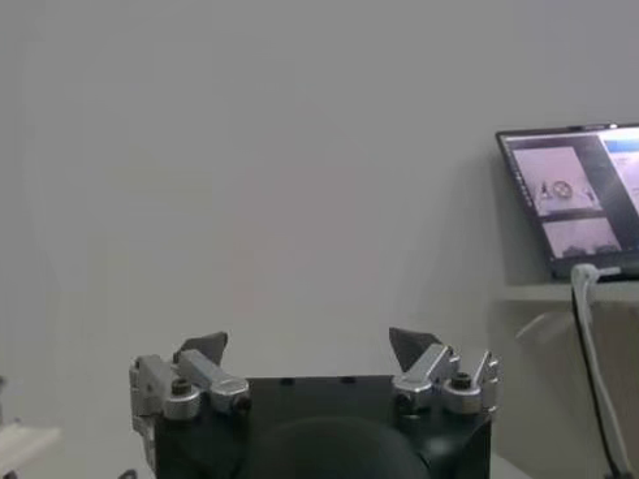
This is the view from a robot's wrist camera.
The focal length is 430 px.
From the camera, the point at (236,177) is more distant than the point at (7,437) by 392mm.
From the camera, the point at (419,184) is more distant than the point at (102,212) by 91mm.
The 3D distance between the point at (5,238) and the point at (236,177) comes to 334mm.
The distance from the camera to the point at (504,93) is 738mm.
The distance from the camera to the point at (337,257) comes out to 654mm.
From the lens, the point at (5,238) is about 576mm away.
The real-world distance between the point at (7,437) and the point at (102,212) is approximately 409mm.
